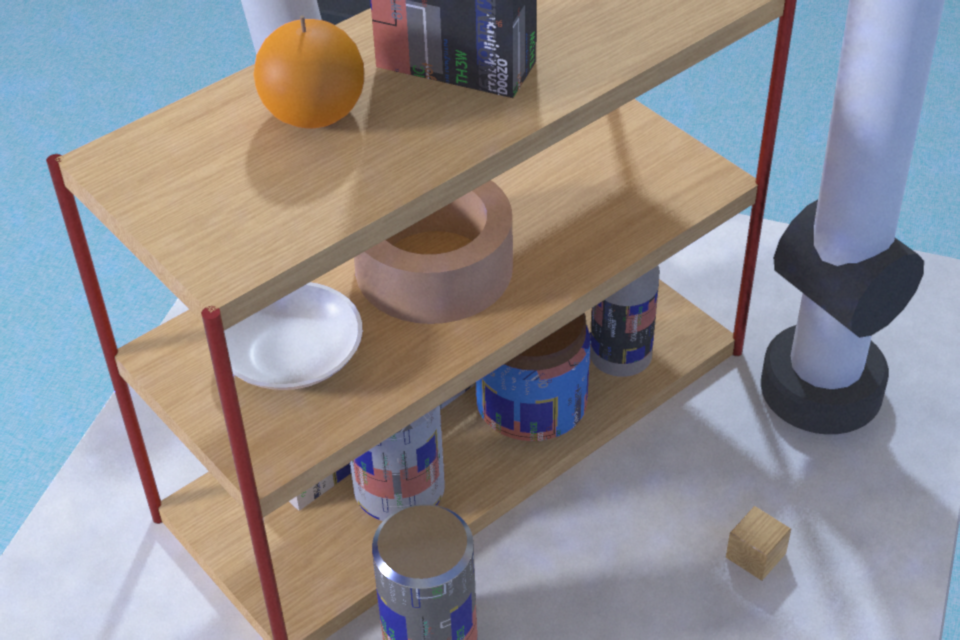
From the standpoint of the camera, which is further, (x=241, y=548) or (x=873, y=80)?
(x=241, y=548)

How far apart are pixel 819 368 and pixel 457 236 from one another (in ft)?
1.00

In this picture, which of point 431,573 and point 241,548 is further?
point 241,548

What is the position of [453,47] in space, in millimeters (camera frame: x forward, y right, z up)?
(899, -16, 165)

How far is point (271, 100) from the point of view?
86.3cm

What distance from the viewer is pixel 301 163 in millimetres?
870

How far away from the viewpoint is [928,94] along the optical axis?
2748mm

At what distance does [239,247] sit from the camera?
0.82 meters

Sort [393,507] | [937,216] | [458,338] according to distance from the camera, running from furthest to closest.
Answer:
[937,216] > [393,507] > [458,338]

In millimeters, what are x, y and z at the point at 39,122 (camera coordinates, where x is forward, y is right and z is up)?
(2745, -813, 364)

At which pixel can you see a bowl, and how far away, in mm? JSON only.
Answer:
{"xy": [295, 339], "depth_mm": 997}

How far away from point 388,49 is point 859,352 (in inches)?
17.83

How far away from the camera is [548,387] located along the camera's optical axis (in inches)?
43.39

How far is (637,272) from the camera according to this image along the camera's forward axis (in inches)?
41.64

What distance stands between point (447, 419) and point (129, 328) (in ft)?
4.31

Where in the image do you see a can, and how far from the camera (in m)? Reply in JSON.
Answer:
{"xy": [425, 575], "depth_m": 0.942}

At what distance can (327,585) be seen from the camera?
3.487ft

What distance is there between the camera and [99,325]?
97.2cm

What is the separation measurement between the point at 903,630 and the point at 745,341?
29.2cm
